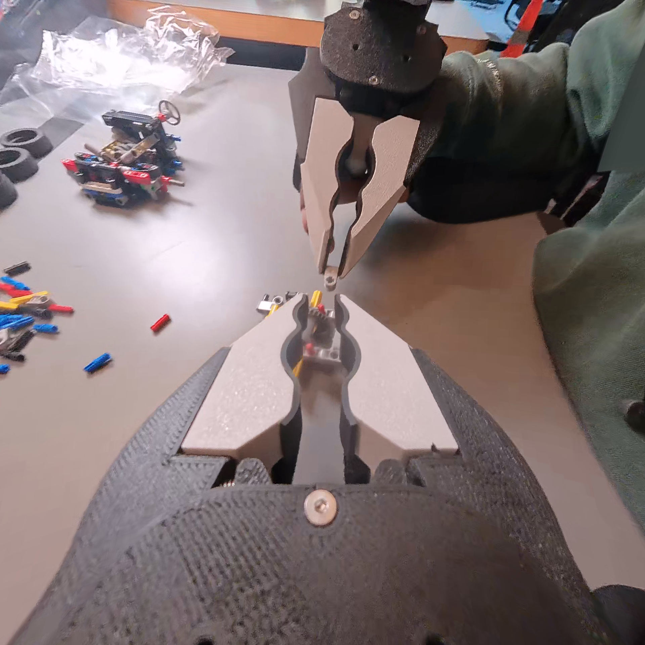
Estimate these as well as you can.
| pixel [444, 423]/pixel [161, 4] farther from lens | Pixel [161, 4]. |
| pixel [620, 189] range from camera | 22.6 centimetres. |
| farther object (pixel [117, 253] | pixel [421, 449]) | Pixel [117, 253]. |
| more distant of pixel [84, 127] / pixel [594, 194] | Pixel [594, 194]. |
| distance pixel [421, 449] to pixel [161, 4] | 74.1 centimetres. |
